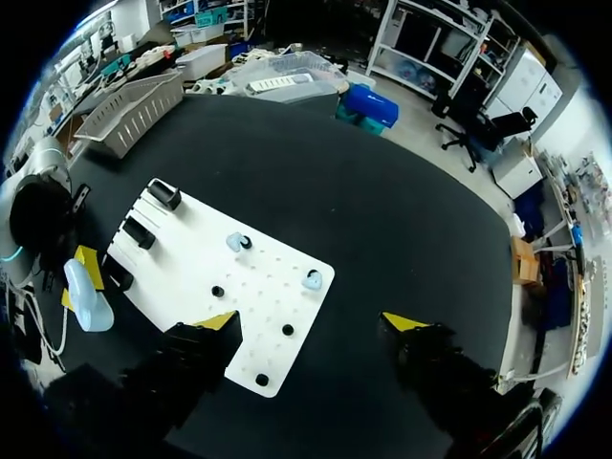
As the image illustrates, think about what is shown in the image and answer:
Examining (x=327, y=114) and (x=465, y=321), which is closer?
(x=465, y=321)

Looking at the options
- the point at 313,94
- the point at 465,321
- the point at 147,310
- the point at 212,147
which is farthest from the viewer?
the point at 313,94

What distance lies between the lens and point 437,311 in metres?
0.217

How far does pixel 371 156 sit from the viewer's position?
0.300 m

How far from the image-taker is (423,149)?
151.4cm

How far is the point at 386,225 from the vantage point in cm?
25.4

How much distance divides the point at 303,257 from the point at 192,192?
178 mm

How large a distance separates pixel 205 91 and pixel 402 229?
2.981ft

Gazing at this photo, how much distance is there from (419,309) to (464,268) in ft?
0.381

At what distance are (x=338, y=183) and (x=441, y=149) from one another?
201.1 cm

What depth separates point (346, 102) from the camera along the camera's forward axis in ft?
3.246

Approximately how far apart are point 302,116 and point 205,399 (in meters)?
0.456

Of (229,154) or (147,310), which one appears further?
(229,154)

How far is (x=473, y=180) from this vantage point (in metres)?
1.488

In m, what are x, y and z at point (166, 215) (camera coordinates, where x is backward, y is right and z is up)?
(-0.214, -0.187, 0.032)

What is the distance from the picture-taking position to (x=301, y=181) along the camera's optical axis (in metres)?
0.263

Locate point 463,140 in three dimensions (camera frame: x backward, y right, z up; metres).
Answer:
(-1.467, 1.609, 1.054)

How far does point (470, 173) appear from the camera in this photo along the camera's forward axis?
1522 mm

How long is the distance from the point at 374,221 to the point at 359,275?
7.7cm

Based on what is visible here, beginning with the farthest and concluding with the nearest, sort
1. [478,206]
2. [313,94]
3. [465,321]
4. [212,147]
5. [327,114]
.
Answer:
[327,114] → [313,94] → [478,206] → [212,147] → [465,321]

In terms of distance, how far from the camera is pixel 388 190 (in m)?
0.277

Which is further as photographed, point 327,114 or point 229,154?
point 327,114

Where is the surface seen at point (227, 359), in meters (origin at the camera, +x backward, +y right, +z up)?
(-0.078, -0.039, -0.056)
